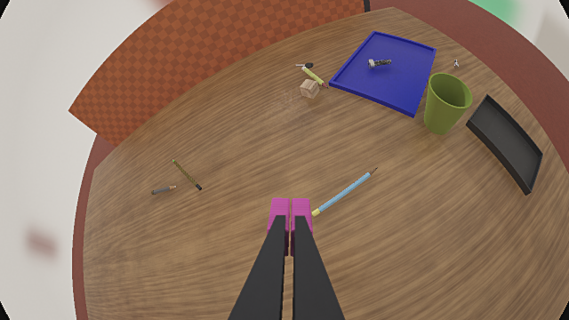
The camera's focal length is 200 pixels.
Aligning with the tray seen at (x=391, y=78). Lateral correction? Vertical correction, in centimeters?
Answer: 20.7cm to the right, 8.8cm up
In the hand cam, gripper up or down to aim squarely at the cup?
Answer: Up
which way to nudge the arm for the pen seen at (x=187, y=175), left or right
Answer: Left
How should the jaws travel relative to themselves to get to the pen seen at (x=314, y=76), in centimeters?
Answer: 4.7cm to the right, 7.7cm up, 35.2cm forward
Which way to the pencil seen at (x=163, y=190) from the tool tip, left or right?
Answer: Left
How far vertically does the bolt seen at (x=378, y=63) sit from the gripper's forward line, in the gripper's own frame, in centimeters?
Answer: 11.9cm up
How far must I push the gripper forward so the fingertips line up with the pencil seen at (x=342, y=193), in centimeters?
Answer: 14.4cm
